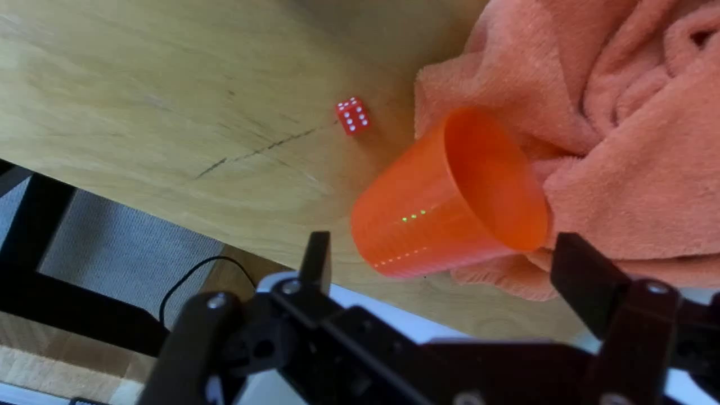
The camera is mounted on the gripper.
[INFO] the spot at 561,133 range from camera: 21.0 cm
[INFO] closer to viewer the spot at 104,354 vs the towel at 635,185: the towel at 635,185
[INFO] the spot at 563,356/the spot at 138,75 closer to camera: the spot at 563,356
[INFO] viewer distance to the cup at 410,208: 19.1 cm
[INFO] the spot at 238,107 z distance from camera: 22.6 cm
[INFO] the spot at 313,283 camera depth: 12.0 cm
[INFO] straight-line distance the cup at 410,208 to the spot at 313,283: 8.3 cm
